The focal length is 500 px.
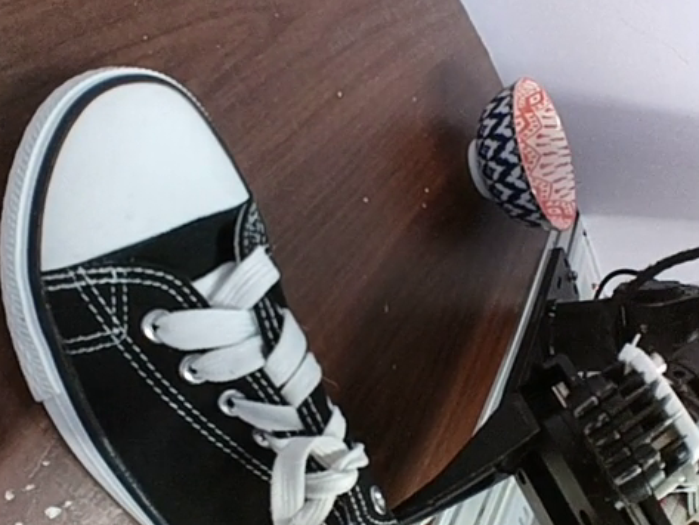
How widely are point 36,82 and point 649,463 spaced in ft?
0.707

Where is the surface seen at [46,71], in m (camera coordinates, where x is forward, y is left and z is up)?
(0.146, 0.106, 0.069)

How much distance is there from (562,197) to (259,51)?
0.263 meters

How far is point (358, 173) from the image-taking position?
0.860 ft

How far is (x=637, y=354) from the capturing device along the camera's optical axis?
4.53 inches

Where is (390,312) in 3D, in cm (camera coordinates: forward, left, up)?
(26.4, -2.2, -2.7)

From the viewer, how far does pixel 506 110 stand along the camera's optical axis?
0.303 m

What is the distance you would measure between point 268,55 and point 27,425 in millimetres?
189

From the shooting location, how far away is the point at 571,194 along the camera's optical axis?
0.372 meters

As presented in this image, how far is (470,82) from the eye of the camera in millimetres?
389

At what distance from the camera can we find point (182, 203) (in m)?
0.135

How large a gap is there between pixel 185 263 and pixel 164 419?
0.045 meters

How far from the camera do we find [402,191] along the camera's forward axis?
0.948 ft

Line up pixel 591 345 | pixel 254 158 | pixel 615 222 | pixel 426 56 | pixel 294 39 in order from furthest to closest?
pixel 615 222 > pixel 591 345 > pixel 426 56 > pixel 294 39 > pixel 254 158

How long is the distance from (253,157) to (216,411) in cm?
11.4

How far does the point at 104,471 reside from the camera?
0.406 ft

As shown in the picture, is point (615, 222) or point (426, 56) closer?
point (426, 56)

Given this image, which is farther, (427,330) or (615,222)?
(615,222)

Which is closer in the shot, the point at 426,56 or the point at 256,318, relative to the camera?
the point at 256,318

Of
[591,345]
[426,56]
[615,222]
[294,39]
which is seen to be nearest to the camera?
[294,39]

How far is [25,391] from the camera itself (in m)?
0.128

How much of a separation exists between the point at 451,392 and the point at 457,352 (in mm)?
26

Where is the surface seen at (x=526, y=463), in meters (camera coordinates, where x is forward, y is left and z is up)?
(0.210, -0.084, -0.093)
